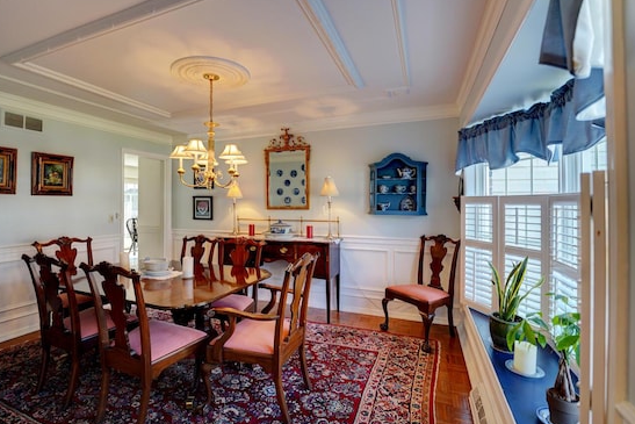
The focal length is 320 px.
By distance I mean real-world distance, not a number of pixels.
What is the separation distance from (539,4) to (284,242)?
305 centimetres

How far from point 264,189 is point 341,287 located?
1.64 meters

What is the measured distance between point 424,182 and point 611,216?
2.89 m

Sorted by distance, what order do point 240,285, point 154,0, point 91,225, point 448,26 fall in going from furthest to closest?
1. point 91,225
2. point 240,285
3. point 448,26
4. point 154,0

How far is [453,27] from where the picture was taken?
77.5 inches

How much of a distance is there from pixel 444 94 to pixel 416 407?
270cm

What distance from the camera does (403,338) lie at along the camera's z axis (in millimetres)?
3201

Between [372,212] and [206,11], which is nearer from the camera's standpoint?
[206,11]

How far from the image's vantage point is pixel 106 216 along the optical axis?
12.6ft

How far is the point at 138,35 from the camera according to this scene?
1921mm

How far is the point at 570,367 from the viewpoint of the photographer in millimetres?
1802

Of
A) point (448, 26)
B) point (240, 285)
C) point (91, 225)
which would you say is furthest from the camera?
point (91, 225)

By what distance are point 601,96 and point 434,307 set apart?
2333mm

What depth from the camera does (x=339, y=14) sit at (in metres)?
1.81

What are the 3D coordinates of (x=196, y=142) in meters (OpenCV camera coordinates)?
(-0.97, -0.56, 2.49)

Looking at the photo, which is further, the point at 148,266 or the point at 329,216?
the point at 329,216

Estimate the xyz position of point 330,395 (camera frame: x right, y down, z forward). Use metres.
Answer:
(0.08, 1.24, 2.22)

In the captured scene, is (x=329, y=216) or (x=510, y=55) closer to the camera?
(x=510, y=55)

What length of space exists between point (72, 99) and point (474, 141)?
3.91m

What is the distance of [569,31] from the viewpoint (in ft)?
2.90

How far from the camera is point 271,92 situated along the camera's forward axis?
302 centimetres

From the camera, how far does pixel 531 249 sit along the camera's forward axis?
218cm

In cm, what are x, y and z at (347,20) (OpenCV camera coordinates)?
(17, -114, 187)
